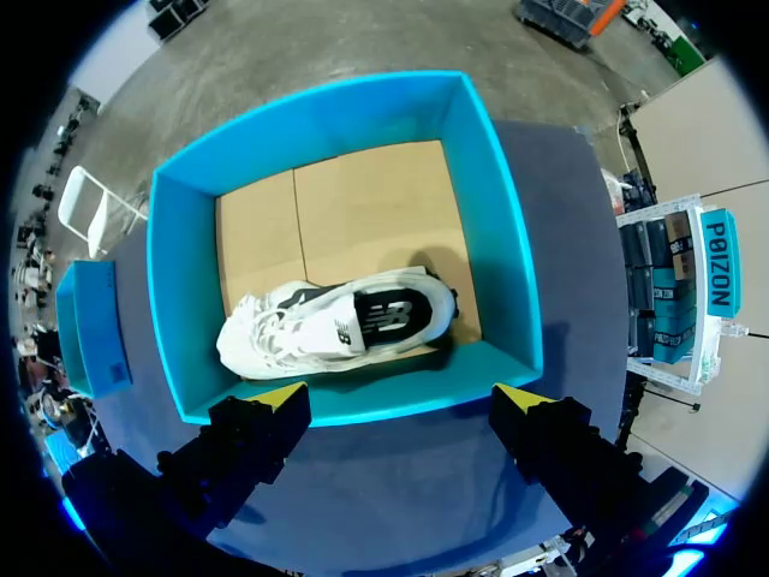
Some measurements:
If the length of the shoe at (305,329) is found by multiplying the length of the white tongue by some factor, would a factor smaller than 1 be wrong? yes
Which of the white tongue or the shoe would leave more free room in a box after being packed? the white tongue
